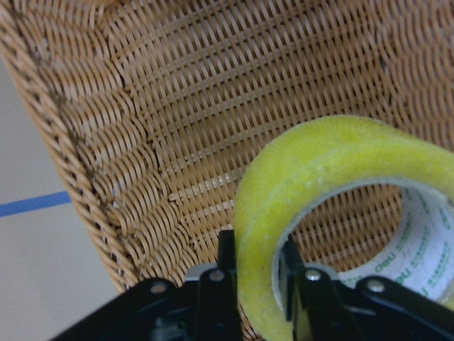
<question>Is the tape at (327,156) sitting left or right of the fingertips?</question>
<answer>right</answer>
